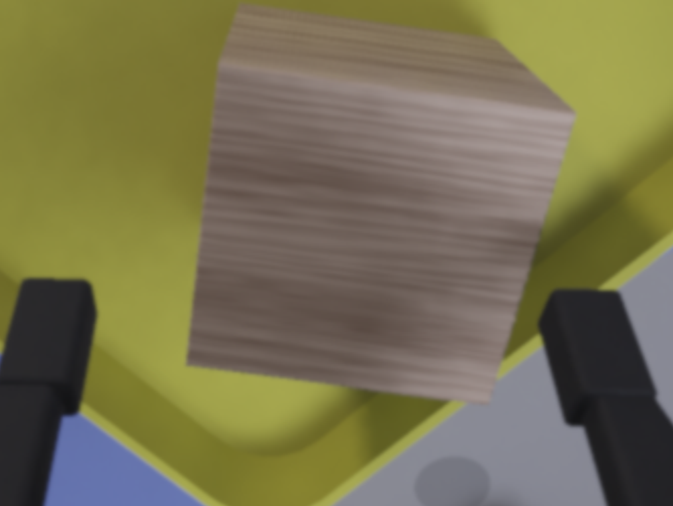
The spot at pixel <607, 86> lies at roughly 18.8 centimeters from the camera.
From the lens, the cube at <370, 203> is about 13.6 centimeters away.
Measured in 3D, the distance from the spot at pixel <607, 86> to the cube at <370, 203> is 8.0 centimeters.
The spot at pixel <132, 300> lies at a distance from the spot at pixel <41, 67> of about 6.2 centimeters.
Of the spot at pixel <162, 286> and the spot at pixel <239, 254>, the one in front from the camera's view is the spot at pixel <239, 254>.
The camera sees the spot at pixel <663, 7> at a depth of 18.1 centimeters.
